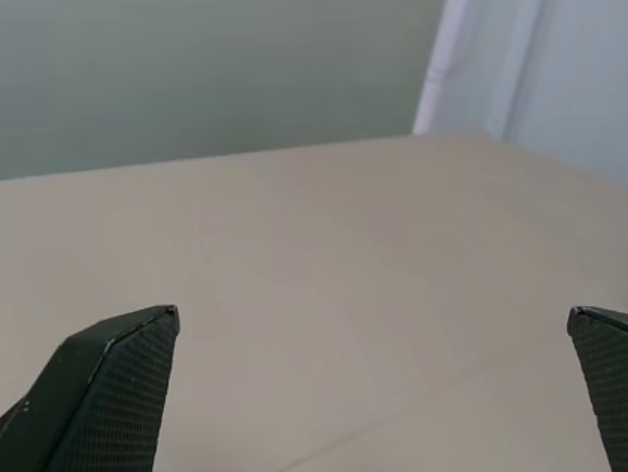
Prompt: what depth is pixel <127, 347> at
In mm, please.
Response: 78

Prompt: what depth is pixel <615, 96> at
In mm, please.
Response: 917

Prompt: what depth is pixel <302, 69> at
In mm, please.
Response: 906

Prompt: what depth is pixel <585, 359> at
In mm, please.
Response: 96

Prompt: what depth is pixel <69, 401> at
In mm, please.
Response: 65

Prompt: what depth is pixel <573, 106> at
In mm, please.
Response: 969

Prompt: distance from camera to pixel <54, 444>? In mm, please.
Response: 60

